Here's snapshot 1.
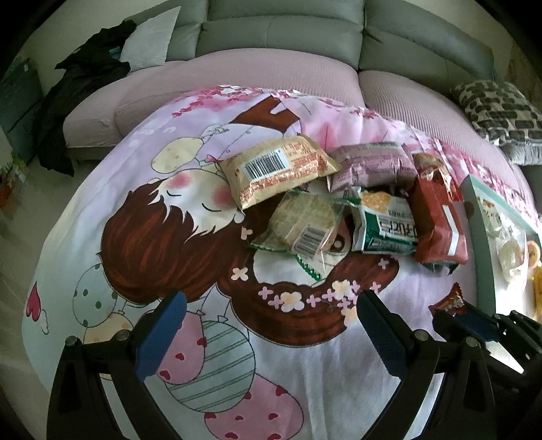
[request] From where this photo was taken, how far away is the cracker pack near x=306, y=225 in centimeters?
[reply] 15.2 cm
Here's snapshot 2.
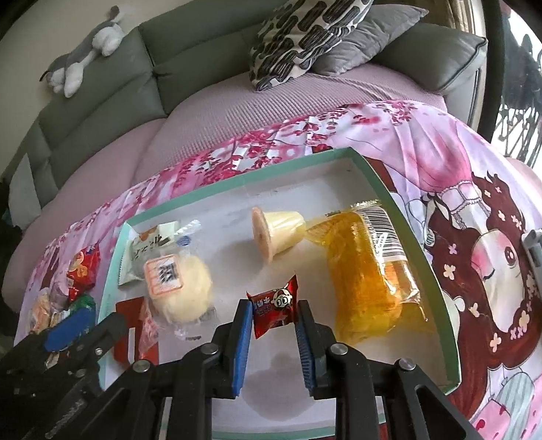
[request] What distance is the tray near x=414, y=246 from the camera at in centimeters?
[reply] 13.6 cm
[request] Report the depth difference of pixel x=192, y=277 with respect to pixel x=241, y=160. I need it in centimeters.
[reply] -15.6 cm
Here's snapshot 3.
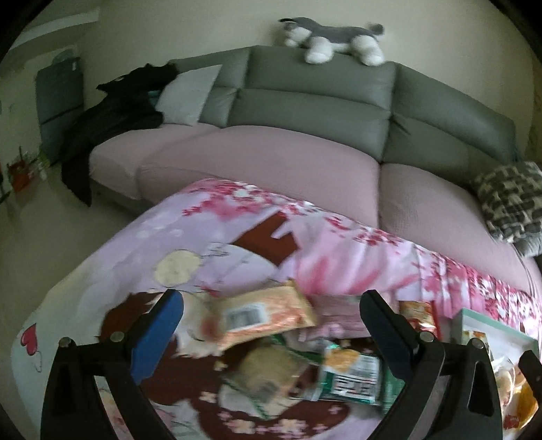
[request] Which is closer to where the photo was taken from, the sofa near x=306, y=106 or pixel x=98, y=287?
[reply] pixel x=98, y=287
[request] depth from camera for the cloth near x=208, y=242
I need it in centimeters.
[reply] 29.4 cm
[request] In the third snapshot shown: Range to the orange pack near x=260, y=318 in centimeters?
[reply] 18.6 cm
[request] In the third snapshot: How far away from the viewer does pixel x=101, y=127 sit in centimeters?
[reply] 81.9 cm
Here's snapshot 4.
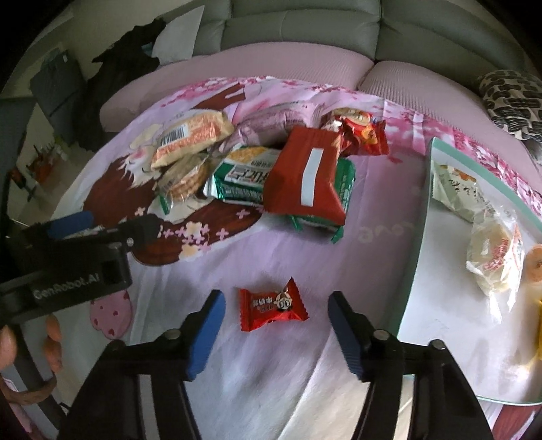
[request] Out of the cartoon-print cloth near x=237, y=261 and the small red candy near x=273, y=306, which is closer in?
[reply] the small red candy
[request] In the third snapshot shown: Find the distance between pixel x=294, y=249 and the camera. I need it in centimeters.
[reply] 29.8 cm
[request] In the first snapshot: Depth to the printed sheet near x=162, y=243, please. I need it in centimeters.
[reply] 16.4 cm
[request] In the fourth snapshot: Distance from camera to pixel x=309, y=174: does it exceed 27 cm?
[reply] no
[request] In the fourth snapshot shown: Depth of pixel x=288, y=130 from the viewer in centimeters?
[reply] 17.4 cm
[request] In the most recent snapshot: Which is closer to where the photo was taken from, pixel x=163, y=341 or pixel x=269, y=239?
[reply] pixel x=163, y=341
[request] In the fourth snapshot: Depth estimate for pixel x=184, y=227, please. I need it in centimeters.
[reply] 17.5 cm
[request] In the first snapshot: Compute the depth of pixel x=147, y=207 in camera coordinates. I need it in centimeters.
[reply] 18.0 cm
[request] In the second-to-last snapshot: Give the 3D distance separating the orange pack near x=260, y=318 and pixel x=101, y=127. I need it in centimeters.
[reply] 127.7 cm
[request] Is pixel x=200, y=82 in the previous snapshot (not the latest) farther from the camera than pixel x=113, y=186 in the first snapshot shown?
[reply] yes
